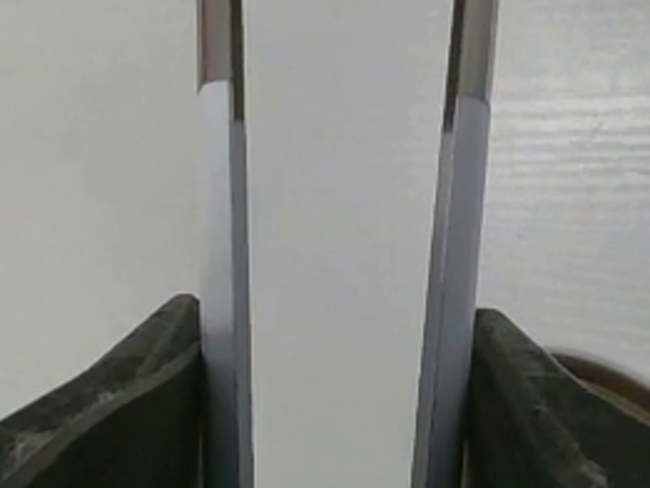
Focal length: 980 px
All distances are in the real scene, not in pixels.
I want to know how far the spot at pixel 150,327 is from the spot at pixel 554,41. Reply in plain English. About 13.0 centimeters, straight-line.
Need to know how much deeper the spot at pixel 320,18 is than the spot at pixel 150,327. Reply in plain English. Looks like 12.4 centimeters.
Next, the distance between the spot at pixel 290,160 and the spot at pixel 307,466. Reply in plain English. They're about 11.0 centimeters apart.
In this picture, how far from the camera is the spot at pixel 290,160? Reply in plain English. I'd say 27.6 centimeters.
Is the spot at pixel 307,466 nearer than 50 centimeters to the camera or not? yes
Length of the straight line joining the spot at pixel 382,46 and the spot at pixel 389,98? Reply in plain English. ~1.4 centimeters
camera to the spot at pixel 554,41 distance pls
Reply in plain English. The spot at pixel 554,41 sits about 21.7 centimeters away.
